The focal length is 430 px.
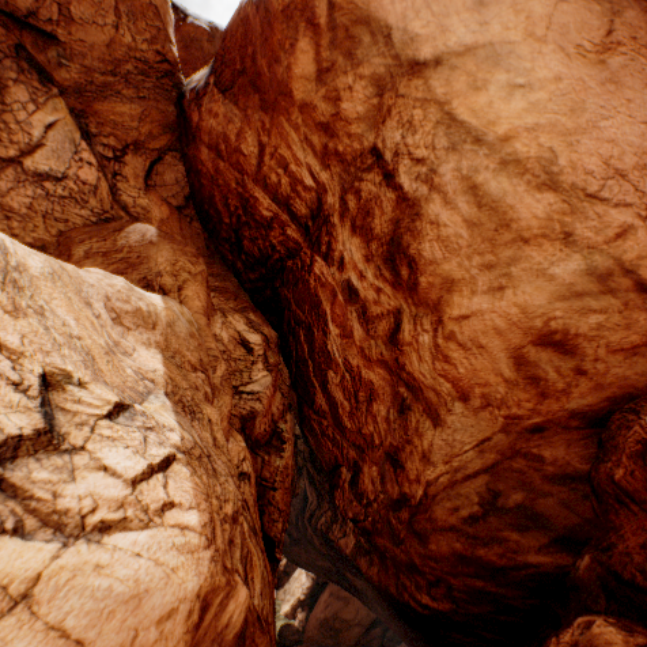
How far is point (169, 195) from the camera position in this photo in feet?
61.6

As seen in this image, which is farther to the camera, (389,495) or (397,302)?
(389,495)

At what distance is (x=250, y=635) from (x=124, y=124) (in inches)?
688

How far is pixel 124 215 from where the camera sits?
1622 cm

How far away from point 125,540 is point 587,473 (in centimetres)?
1207

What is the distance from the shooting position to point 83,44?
1710cm

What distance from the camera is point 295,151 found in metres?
14.7

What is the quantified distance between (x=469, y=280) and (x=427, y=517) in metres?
7.15

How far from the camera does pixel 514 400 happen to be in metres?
11.5

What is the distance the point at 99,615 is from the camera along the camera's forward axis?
4.41 meters

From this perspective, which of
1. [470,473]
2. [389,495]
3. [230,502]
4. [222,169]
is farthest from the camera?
[222,169]

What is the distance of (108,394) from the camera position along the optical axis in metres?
6.62

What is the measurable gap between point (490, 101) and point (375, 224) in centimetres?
402

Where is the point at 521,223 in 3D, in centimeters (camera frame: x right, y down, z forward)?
(487, -240, 1072)

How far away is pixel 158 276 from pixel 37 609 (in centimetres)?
1016

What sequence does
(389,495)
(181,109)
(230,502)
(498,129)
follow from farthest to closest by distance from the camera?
(181,109)
(389,495)
(498,129)
(230,502)

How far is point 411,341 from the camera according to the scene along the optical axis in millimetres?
12272

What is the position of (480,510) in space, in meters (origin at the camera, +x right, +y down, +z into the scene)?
(4.57, 5.46, 12.02)

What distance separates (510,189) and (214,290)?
35.5ft

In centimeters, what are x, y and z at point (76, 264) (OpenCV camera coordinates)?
(-712, -164, 1314)

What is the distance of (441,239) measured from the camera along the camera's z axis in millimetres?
11283

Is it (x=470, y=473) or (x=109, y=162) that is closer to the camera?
(x=470, y=473)

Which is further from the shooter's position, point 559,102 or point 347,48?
point 347,48
